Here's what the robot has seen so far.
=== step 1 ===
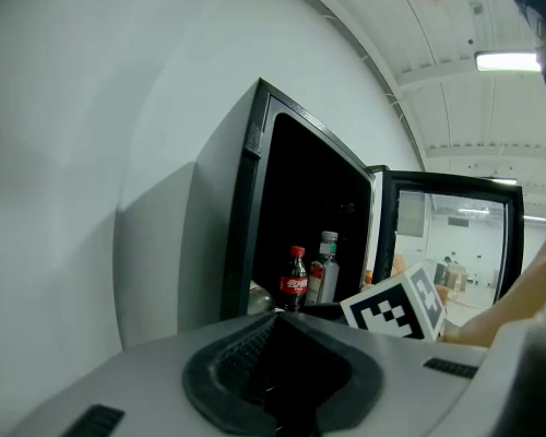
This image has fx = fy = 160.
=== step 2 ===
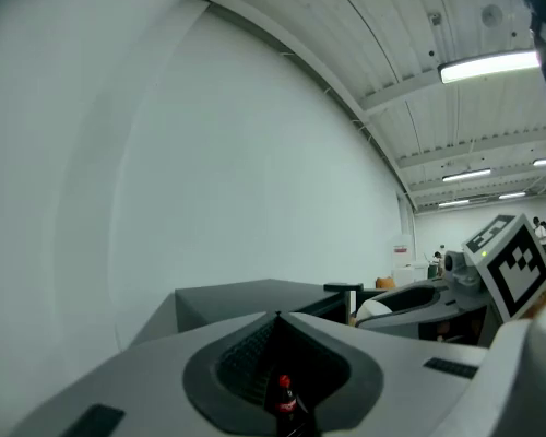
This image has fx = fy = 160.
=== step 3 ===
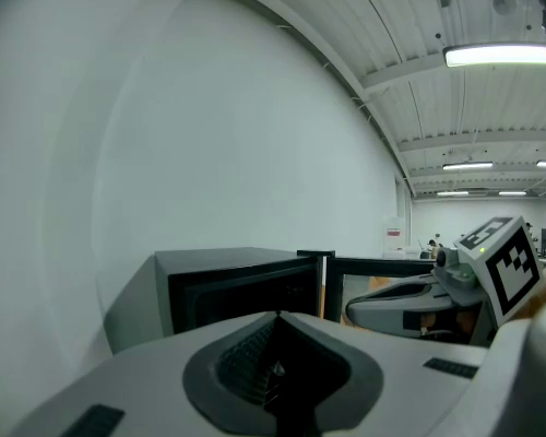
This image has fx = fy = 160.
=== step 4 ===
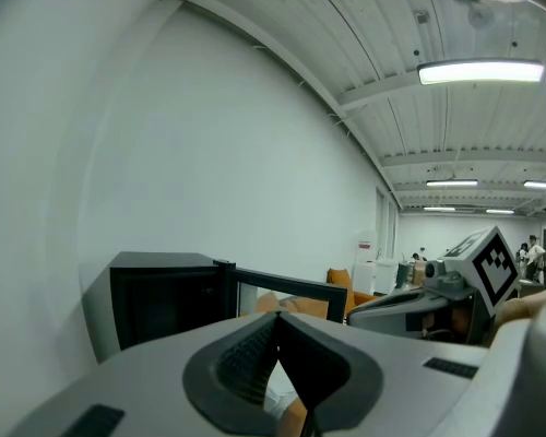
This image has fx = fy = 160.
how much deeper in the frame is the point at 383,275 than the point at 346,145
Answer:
49.1cm.
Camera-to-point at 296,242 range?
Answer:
137.8cm.
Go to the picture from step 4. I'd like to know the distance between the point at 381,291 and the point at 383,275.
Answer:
30.4cm.
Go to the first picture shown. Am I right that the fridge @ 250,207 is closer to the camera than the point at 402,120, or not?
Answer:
Yes.
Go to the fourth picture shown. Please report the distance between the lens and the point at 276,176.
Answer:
123.0cm.
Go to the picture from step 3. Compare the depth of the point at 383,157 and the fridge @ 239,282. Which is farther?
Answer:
The point at 383,157.
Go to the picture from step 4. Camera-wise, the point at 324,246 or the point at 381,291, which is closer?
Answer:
The point at 324,246.
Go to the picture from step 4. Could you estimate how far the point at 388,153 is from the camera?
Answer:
272.9cm.
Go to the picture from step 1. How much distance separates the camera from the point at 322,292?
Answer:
36.3cm.
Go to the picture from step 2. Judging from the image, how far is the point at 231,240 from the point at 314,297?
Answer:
36.0cm.
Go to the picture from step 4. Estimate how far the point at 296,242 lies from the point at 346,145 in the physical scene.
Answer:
168.1cm.
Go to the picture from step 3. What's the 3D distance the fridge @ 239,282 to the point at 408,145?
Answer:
383.7cm.
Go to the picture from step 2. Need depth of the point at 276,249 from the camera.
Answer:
71.9cm.
